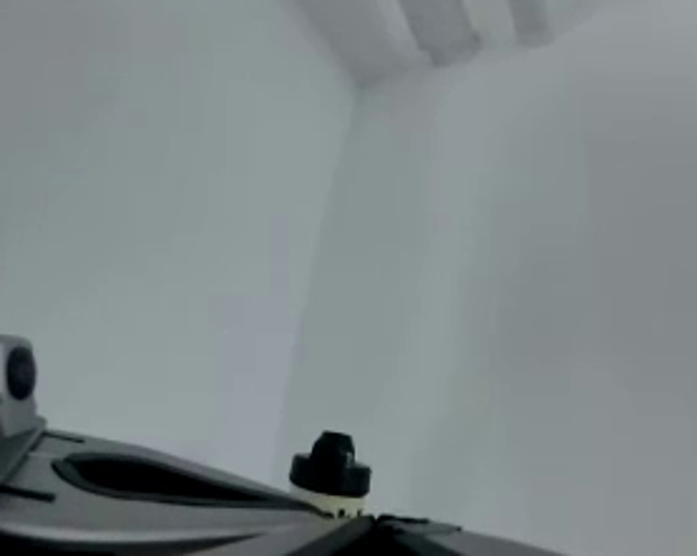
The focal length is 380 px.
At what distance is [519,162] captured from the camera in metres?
0.680

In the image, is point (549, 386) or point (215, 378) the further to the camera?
point (215, 378)

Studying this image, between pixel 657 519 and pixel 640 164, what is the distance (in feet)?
1.859

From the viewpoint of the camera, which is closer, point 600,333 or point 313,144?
point 600,333

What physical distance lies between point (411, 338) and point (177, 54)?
63.9cm

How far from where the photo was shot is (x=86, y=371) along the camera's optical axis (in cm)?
44.3

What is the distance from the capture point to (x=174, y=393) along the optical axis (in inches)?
21.50

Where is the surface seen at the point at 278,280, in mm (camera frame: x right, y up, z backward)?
(-140, -4, -752)

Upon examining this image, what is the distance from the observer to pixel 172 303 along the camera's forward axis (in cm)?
56.3

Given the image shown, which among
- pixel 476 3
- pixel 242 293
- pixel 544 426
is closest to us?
pixel 544 426

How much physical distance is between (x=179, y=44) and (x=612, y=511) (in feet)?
3.228

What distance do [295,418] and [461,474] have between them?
1.107ft

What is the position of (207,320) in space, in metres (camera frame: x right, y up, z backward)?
(-0.236, -0.068, -0.613)

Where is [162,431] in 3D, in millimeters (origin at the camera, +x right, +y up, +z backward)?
(-287, -227, -517)

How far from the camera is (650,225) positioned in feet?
1.661

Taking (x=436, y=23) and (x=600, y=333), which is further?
(x=436, y=23)

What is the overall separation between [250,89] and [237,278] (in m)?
0.381

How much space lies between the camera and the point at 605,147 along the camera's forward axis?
60.0 cm

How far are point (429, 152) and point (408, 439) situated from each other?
59.2cm

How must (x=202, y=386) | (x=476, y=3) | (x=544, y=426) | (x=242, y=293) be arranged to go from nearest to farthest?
(x=544, y=426), (x=202, y=386), (x=242, y=293), (x=476, y=3)

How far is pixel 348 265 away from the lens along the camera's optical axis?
78.8 cm

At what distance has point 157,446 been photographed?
50.5cm

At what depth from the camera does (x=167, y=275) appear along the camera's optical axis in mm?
560
